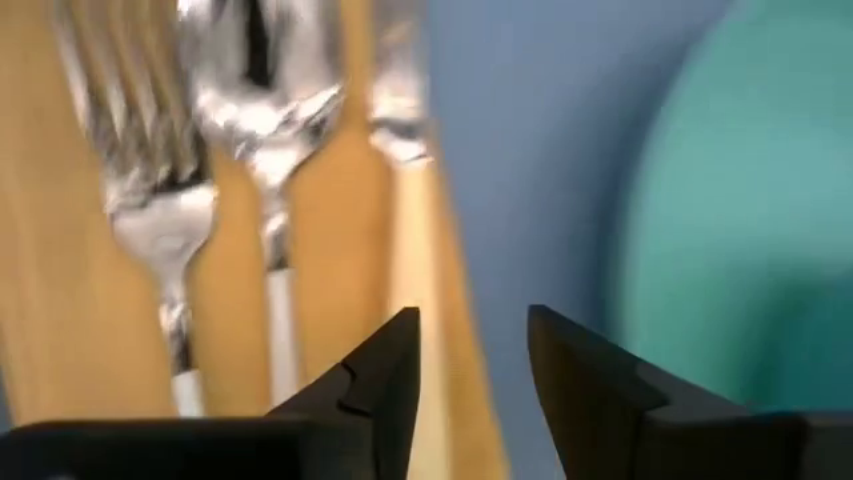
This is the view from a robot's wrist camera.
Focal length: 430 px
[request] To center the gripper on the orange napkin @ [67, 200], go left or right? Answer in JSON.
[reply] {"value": "left"}
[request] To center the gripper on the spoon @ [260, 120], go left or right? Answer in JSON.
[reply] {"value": "left"}
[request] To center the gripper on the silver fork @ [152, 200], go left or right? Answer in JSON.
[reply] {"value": "left"}
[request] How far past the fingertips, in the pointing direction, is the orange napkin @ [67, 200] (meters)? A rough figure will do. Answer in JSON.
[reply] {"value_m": 0.03}
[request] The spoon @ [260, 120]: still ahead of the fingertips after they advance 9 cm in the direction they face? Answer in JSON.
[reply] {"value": false}
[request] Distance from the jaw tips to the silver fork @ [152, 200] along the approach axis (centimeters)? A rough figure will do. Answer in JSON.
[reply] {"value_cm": 3}
